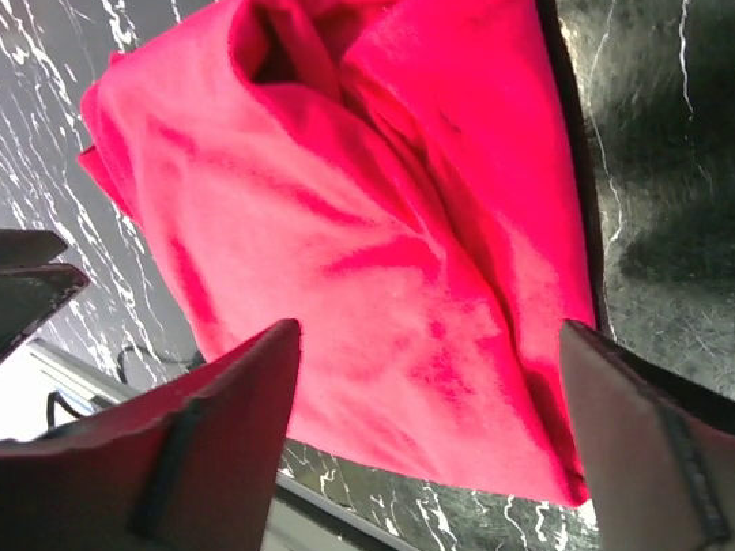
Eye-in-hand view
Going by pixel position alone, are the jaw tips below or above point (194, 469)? Above.
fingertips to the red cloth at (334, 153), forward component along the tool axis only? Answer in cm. 4.1 centimeters.
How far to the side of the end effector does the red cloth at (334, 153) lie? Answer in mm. Left: 27 millimeters.
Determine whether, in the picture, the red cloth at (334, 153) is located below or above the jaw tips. Above.
